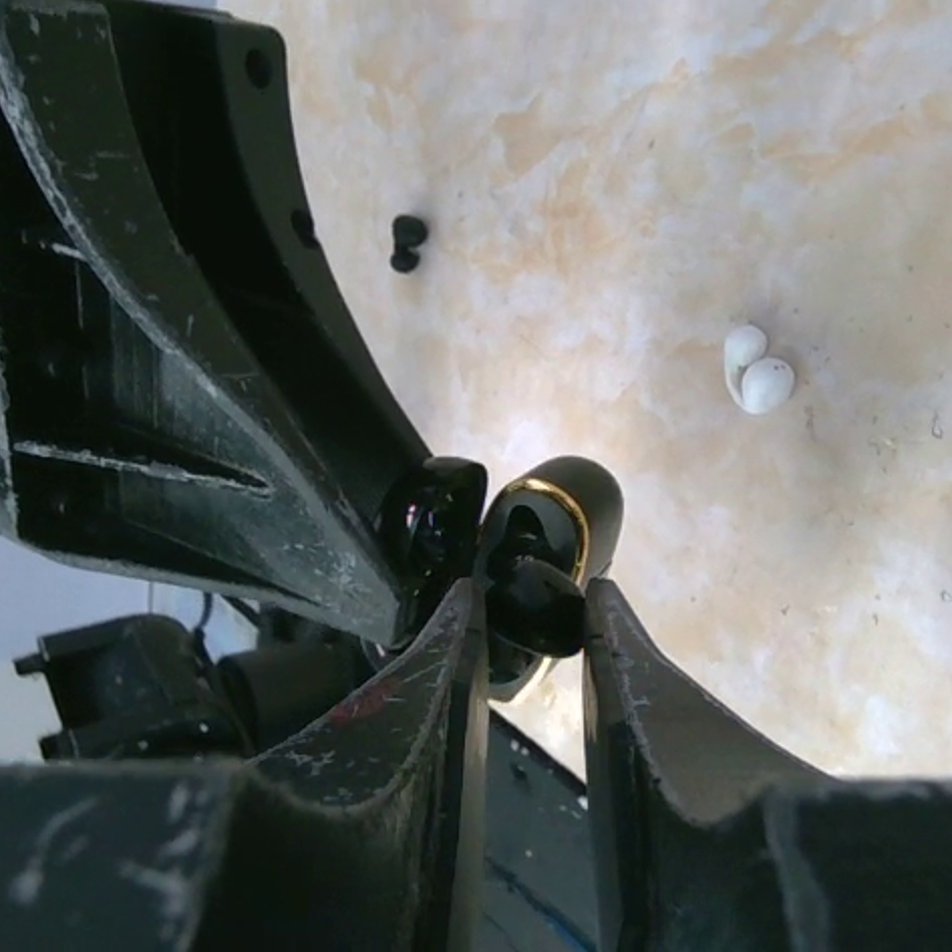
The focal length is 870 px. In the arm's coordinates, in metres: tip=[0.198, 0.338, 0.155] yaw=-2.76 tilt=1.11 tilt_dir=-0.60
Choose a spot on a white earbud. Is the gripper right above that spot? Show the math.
White earbud: pixel (757, 377)
Where the gripper would land: (549, 593)
Gap right in the image ≈ -0.044 m (measured parallel to the ground, though from here the point appears right of the landing spot)
Gap up in the image ≈ 0.047 m
Image right, in the arm's axes = (cos(yaw), sin(yaw)) = (cos(-2.76), sin(-2.76)) = (-0.928, -0.372)
Image up, in the arm's axes = (-sin(yaw), cos(yaw)) = (0.372, -0.928)
Move = gap right × image right + gap up × image up = -0.044 × (-0.928, -0.372) + 0.047 × (0.372, -0.928) = (0.058, -0.027) m
New position = tip + move = (0.198, 0.338) + (0.058, -0.027) = (0.256, 0.311) m
Length of the move = √(0.058² + (-0.027)²) = 0.064 m
Lined up (within 0.02 m)? 0.064 ≥ 0.02, so no
